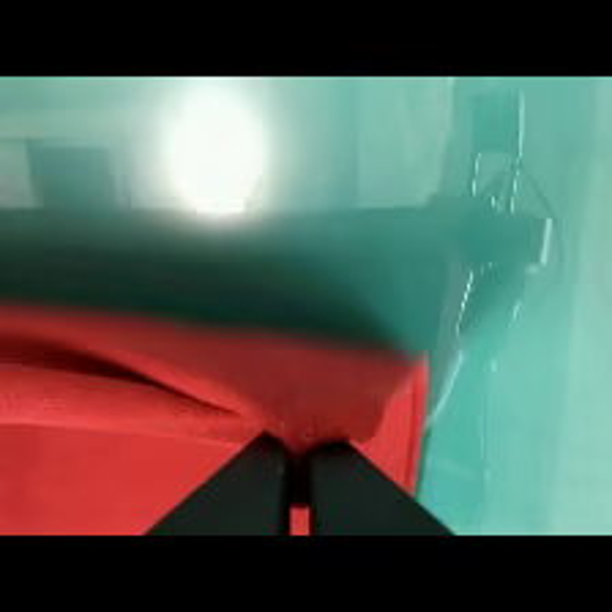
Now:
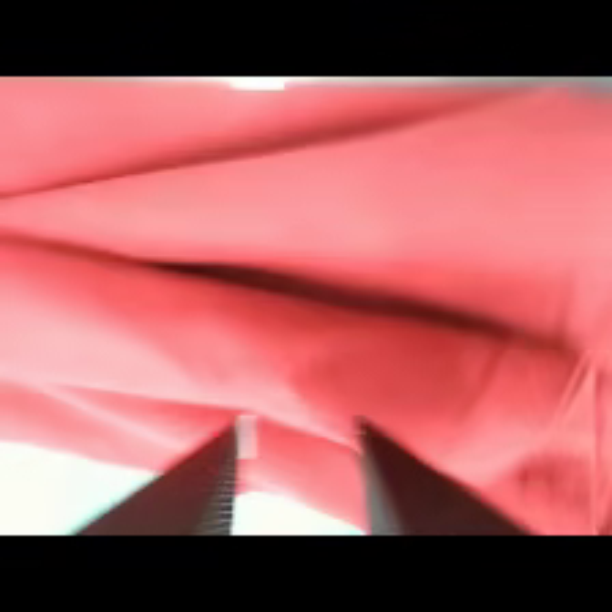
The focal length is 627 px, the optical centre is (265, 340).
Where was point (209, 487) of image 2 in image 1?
on the gripper
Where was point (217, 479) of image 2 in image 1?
on the gripper
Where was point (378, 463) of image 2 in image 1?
on the gripper
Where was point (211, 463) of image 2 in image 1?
on the gripper
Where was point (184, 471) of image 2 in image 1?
on the gripper
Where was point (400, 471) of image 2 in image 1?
on the gripper
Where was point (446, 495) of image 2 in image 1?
on the gripper
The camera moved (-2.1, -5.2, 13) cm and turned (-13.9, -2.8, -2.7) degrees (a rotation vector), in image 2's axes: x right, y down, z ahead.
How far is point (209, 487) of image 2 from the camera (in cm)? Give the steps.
Match in image 1: it moves with the camera, so can't triangulate
Depth ≈ 12.5 cm
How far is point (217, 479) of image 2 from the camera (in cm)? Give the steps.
Match in image 1: it moves with the camera, so can't triangulate
Depth ≈ 13.0 cm
